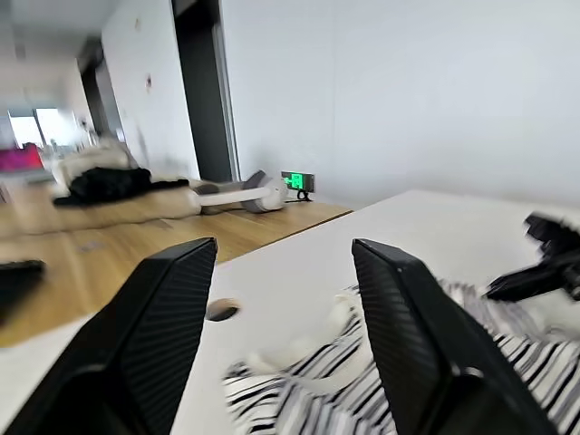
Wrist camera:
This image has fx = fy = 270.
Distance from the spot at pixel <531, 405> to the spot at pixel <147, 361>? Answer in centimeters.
Roughly 7.1 cm.

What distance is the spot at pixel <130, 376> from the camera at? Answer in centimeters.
The spot at pixel <130, 376> sits about 5.5 cm away.

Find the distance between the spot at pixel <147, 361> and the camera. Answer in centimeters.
Looks like 6.0 cm.

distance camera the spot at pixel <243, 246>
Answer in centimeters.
Close to 58.2 cm.

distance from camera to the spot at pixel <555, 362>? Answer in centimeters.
Estimated at 24.5 cm.

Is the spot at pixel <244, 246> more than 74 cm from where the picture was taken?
nope

